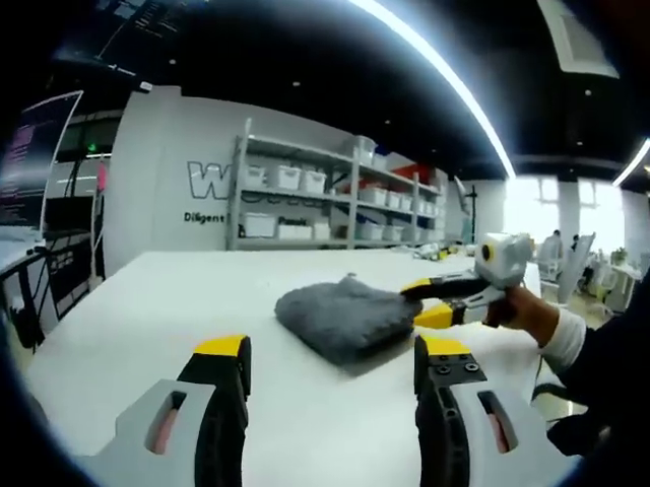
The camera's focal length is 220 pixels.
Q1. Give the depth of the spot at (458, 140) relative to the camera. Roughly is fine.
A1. 3.4 meters

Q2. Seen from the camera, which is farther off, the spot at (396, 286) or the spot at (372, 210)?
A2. the spot at (372, 210)

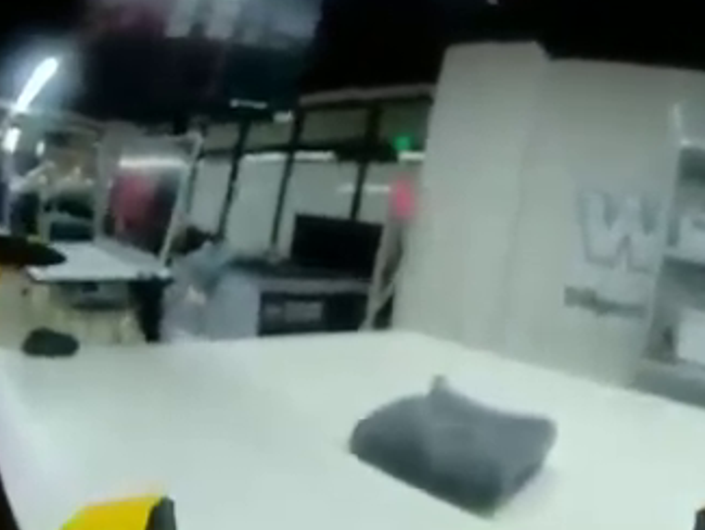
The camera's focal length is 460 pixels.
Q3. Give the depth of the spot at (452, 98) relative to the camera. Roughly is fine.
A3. 3.0 meters

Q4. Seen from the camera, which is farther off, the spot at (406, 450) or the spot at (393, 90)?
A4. the spot at (393, 90)

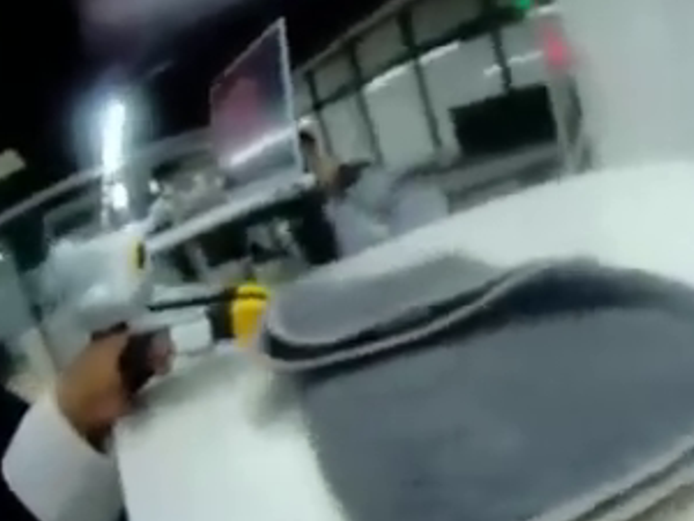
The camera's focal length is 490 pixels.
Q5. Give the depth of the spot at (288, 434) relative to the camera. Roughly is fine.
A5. 0.3 meters

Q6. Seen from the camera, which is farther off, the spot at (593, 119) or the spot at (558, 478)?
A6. the spot at (593, 119)

